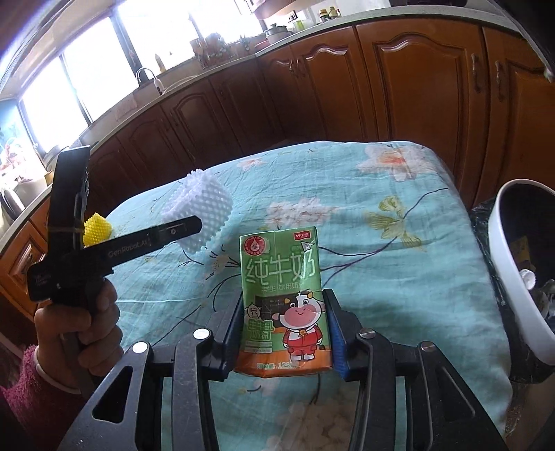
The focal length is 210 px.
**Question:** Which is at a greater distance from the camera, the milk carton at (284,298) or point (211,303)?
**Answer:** Point (211,303).

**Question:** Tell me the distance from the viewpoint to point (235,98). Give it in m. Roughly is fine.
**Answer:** About 1.17m.

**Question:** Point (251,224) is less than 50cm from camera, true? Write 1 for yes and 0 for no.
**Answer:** 1

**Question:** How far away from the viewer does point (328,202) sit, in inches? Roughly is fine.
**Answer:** About 9in.

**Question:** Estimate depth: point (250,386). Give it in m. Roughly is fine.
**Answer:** About 0.12m.

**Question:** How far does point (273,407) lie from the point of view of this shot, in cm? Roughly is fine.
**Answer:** About 11cm.

